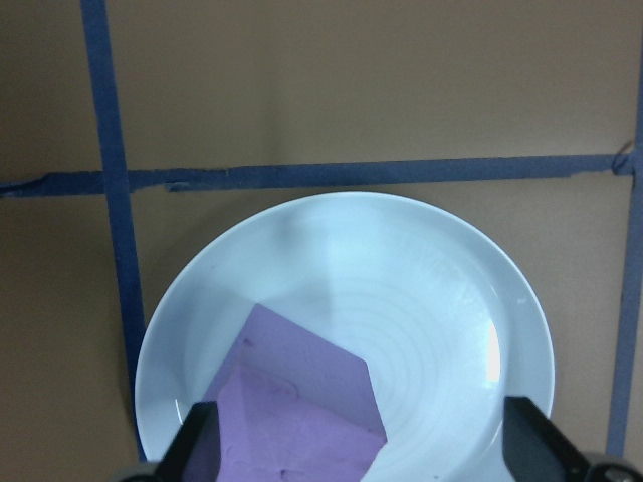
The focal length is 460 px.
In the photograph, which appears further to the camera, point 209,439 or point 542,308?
point 542,308

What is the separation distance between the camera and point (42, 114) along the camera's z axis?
0.656ft

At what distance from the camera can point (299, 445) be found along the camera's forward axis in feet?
0.561

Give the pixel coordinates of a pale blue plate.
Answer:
(431, 300)

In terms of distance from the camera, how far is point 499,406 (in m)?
0.237

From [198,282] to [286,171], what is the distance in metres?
0.065

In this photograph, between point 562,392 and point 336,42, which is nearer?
point 336,42

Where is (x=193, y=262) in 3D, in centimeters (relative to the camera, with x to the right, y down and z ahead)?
(-5.8, 1.0, 20.5)

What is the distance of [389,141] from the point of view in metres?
0.212

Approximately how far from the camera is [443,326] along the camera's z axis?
229 mm

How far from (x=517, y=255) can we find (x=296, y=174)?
116mm

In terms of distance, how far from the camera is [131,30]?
0.193 metres

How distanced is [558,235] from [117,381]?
228 millimetres

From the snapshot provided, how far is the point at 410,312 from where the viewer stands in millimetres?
227

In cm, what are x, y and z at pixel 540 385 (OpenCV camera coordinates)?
(10.5, 7.1, 22.7)

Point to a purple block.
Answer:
(300, 401)

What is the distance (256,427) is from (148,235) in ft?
0.332

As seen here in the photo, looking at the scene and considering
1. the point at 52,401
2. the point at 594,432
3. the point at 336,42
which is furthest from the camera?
the point at 594,432

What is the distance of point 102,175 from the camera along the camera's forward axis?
207mm
